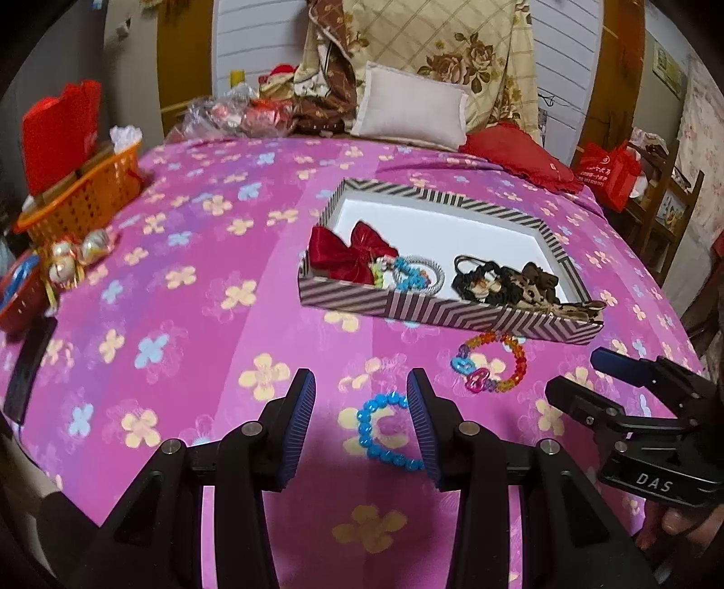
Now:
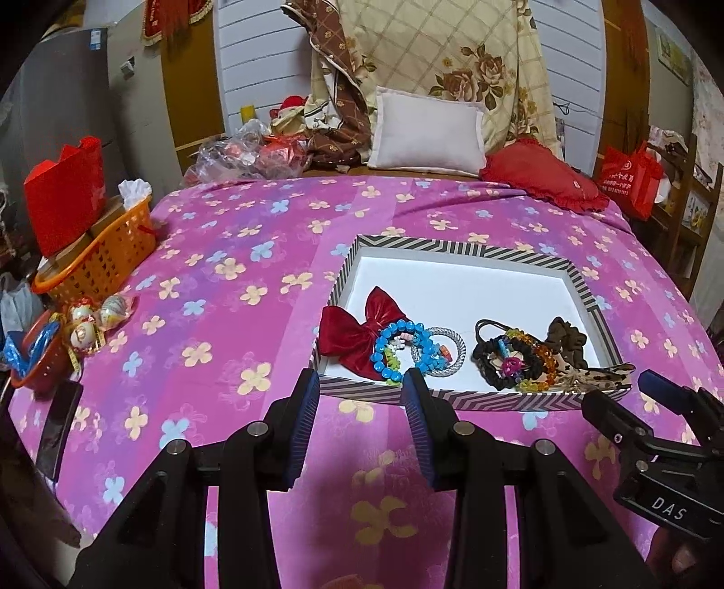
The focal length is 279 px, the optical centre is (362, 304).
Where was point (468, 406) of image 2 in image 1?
[450, 320]
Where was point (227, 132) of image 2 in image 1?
[214, 95]
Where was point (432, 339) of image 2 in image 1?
[413, 265]
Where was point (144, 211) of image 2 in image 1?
[133, 155]
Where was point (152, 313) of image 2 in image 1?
[135, 246]
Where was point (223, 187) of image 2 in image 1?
[208, 144]
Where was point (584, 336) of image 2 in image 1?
[555, 278]
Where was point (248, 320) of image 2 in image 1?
[234, 247]
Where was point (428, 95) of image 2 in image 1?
[416, 74]
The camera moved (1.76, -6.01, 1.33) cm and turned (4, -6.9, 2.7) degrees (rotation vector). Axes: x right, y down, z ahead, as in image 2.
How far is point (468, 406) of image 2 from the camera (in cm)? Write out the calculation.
Same point in image 1: (450, 320)
Lens distortion: too large to triangulate
Depth by eye ~ 21.3 cm
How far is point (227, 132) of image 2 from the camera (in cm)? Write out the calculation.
Same point in image 1: (214, 95)
Lens distortion: too large to triangulate
Depth by eye ~ 99.2 cm
